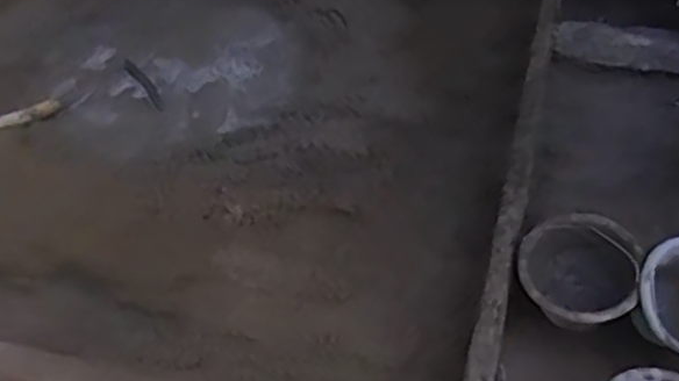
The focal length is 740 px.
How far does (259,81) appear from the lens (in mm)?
1912

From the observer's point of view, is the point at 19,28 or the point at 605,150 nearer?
the point at 605,150

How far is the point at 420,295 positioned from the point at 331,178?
0.32 metres

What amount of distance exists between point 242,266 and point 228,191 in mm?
161

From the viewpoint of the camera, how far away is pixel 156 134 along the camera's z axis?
6.029 feet

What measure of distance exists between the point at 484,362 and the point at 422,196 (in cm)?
45.4

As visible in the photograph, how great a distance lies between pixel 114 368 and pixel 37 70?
39.40 inches

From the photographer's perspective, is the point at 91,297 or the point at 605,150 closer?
the point at 91,297

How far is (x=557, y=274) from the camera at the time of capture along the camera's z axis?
1590mm

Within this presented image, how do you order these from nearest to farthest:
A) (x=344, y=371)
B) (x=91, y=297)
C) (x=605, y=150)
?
(x=344, y=371) < (x=91, y=297) < (x=605, y=150)

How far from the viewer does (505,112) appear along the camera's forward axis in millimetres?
1998

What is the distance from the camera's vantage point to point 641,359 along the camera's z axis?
1496mm

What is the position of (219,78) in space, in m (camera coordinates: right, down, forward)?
(-0.305, -0.287, 1.924)

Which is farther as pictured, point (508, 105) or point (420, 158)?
point (508, 105)

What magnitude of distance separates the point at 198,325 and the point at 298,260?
10.34 inches

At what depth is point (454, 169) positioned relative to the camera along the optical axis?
6.105 ft

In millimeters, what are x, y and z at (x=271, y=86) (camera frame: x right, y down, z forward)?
(-170, -264, 1902)

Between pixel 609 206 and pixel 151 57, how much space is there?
128.7cm

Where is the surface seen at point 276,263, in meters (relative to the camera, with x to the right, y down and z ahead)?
(-0.129, 0.150, 1.540)

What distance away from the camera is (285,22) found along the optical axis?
1.95 meters

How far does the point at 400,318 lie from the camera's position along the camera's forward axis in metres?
1.59

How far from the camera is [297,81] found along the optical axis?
6.212 feet

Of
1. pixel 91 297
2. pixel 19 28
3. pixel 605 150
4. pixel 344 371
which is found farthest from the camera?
pixel 19 28
